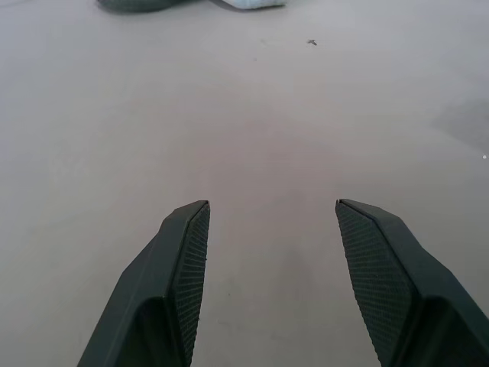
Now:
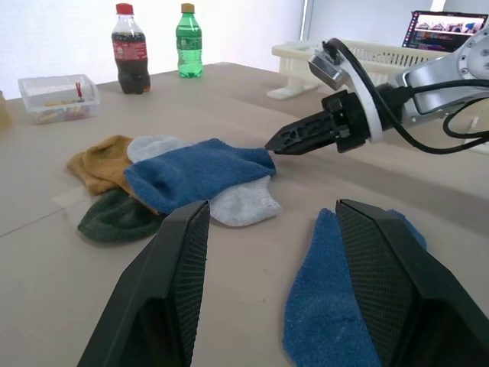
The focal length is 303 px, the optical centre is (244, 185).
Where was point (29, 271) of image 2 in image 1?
[49, 30]
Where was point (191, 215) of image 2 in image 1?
on the gripper
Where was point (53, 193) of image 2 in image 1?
out of view
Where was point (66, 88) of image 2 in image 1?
out of view
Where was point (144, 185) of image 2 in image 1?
out of view
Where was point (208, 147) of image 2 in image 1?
out of view
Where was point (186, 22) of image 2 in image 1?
out of view
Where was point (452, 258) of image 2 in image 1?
[459, 58]
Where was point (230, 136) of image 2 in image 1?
out of view
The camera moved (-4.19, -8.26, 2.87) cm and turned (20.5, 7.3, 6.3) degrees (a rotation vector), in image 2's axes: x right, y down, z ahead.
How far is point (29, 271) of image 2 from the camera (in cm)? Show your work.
Match in image 1: (49, 30)
Lens distortion: small
With the camera's turn undone = (49, 30) rotated by (-20.5, -7.3, -6.3) degrees = (3, 165)
Shift in y = 165 - 271 = -106 px
Pixels from centre = 165 - 185 = -20 px
Depth = (focal length * move down - pixels from centre * move ahead) / shift = (303 * (-8.26) - (-20) * 2.87) / (-106) = (-2502.78 - (-57.4)) / (-106) = -2445.38 / (-106) = 23.1 cm
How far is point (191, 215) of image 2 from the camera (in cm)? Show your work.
Match in image 1: it moves with the camera, so can't triangulate
Estimated depth: about 8.4 cm
